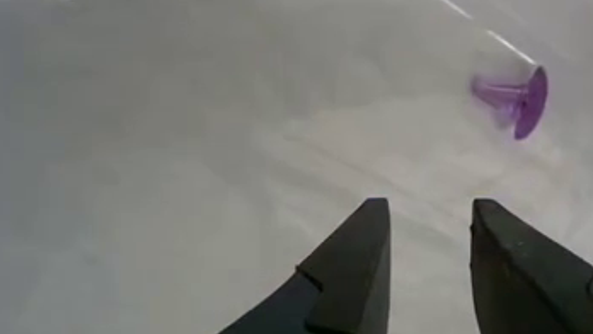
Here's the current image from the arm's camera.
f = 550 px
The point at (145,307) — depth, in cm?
17.8 cm.

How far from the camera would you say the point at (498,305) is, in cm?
8.5 cm.

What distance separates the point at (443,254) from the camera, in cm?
19.1 cm.

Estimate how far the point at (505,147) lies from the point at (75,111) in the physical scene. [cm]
13.0 cm.

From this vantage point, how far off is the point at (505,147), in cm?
18.1 cm.

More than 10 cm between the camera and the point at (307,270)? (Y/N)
N.

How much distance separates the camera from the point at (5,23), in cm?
14.6 cm.

